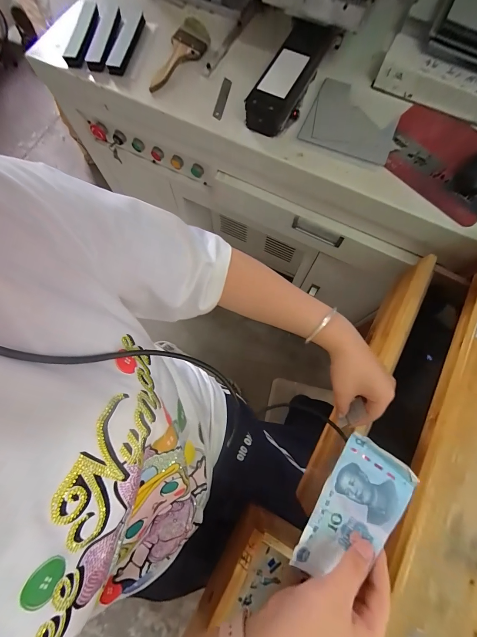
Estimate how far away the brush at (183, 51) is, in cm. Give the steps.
Edges: (202, 23), (151, 93)
Real span parallel to the image plane ≈ 16.4 cm
Apparent span = sqrt((202 - 151)^2 + (93 - 23)^2) = 87 px
Focal length ≈ 280 px
Distance = focal length * real span / apparent span = 280 * 16.4 / 87 = 52.8 cm
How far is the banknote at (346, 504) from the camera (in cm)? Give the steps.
Edges: (379, 446), (311, 576)
Real span parallel to the image plane ≈ 13.9 cm
Apparent span = sqrt((379 - 311)^2 + (576 - 446)^2) = 147 px
Distance = focal length * real span / apparent span = 280 * 13.9 / 147 = 26.5 cm
